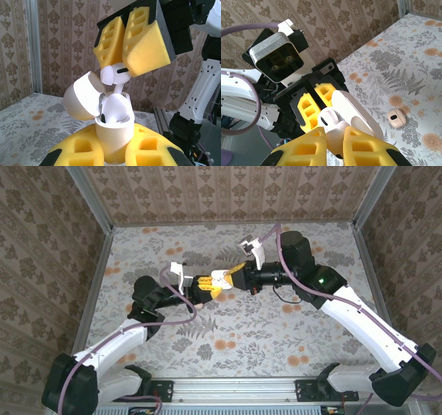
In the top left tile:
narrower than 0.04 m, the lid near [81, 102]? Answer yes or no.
Yes.

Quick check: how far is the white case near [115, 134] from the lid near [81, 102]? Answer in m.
0.023 m.

